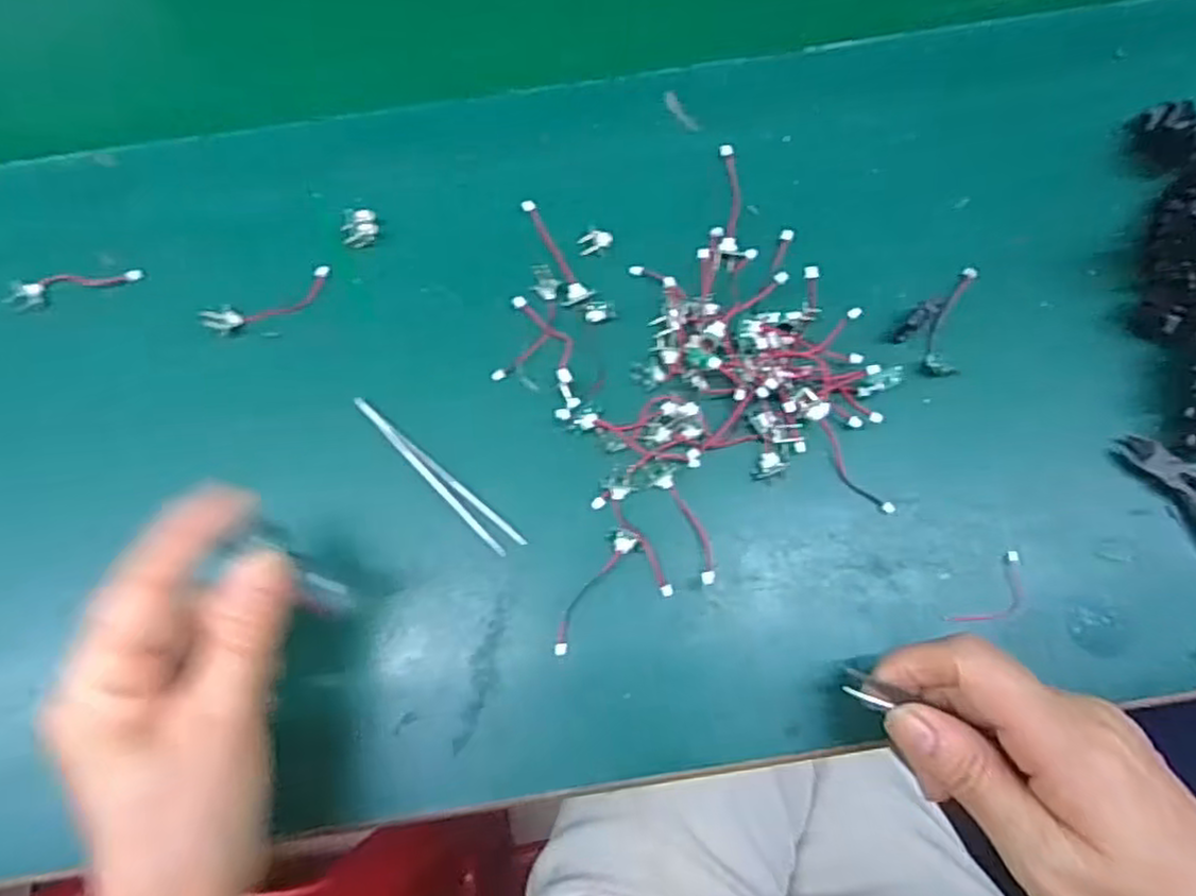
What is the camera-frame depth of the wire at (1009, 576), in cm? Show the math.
Edge pixels: (1016, 550), (953, 622)
Real size across the line of sight ~ 4.2 cm
Size in the image = sqrt((1016 - 953)**2 + (622 - 550)**2) = 96 px
Focal length ~ 760 px
Distance from the camera = focal length * real size / size in the image = 760 * 4.2 / 96 = 33.2 cm
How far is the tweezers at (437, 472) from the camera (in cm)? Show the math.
Edge pixels: (356, 397), (518, 545)
Real size across the line of sight ~ 10.0 cm
Size in the image = sqrt((518 - 356)**2 + (545 - 397)**2) = 219 px
Distance from the camera = focal length * real size / size in the image = 760 * 10.0 / 219 = 34.7 cm
